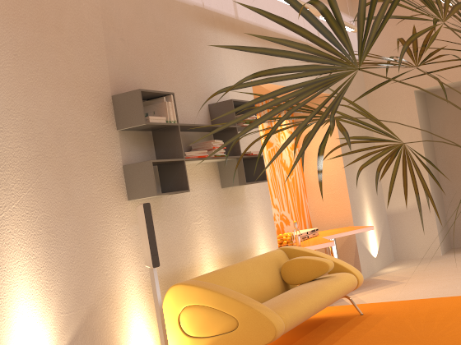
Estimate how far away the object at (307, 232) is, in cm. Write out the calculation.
Edge pixels: (293, 234), (318, 230)
Real span ≈ 31.4 cm
Span in pixels = sqrt((318 - 293)^2 + (234 - 230)^2) = 25 px
Focal length ≈ 730 px
Depth = focal length * real span / span in pixels = 730 * 31.4 / 25 = 916.9 cm
